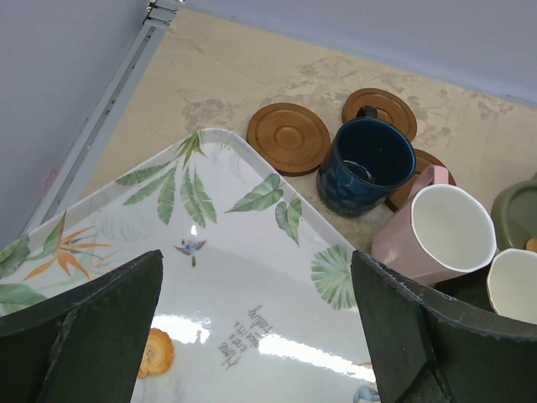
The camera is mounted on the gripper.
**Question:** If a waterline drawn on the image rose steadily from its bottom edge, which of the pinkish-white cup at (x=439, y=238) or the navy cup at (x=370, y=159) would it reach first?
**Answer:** The pinkish-white cup

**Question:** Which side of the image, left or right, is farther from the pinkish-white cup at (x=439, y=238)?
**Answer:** Left

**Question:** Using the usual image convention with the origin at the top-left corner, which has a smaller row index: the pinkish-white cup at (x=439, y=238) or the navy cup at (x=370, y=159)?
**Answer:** The navy cup

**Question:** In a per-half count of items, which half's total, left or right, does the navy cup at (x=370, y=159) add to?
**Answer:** Right

